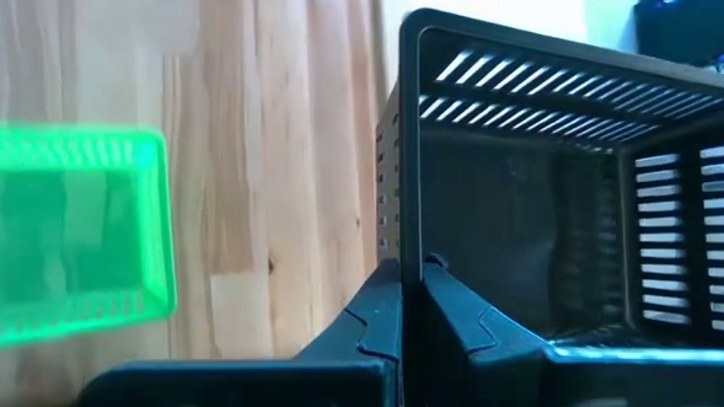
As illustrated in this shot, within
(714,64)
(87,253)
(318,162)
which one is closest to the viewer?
(87,253)

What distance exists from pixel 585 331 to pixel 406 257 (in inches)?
6.47

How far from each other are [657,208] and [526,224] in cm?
8.2

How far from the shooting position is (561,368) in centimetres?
3.7

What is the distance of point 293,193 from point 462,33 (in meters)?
0.25

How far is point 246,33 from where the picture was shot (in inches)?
13.13

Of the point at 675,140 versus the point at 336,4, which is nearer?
the point at 675,140

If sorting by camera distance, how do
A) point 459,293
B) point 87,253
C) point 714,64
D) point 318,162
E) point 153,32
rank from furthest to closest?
point 714,64 > point 318,162 > point 153,32 > point 87,253 > point 459,293

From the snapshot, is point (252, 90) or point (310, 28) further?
point (310, 28)

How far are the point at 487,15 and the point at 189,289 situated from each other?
0.45m

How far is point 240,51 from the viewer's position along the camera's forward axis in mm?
330

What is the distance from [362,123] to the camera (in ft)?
1.26

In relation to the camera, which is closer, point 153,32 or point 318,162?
point 153,32

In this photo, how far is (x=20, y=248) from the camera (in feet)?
0.82

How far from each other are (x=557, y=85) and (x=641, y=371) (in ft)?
0.46

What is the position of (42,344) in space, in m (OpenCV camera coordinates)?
(-0.204, 0.090, 0.253)

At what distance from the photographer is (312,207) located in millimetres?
352

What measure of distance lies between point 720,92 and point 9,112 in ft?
1.24

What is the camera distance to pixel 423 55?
0.413 feet

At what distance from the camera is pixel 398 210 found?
10.0cm

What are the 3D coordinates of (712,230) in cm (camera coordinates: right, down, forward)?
(17.7, 1.4, 19.7)

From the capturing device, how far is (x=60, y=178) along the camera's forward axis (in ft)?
0.86

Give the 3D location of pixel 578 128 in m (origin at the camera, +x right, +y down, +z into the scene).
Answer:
(0.108, -0.037, 0.196)
